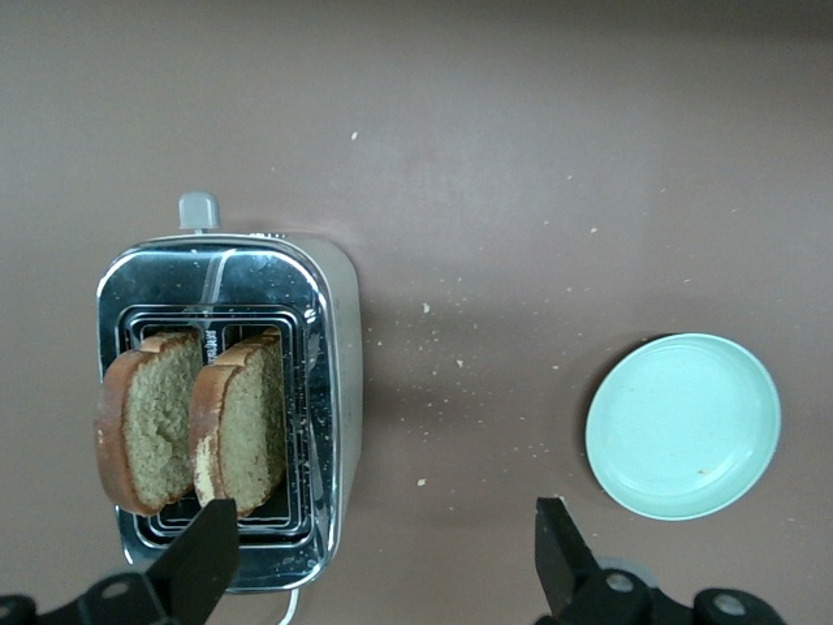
The crumb-dotted blue plate has a width of 19.9 cm.
Between the toast slice at pixel (146, 474) and the crumb-dotted blue plate, the object deeper in the scene is the crumb-dotted blue plate.
As the crow flies, the toaster at pixel (229, 287) to the toast slice at pixel (146, 474) is 12.1 cm.
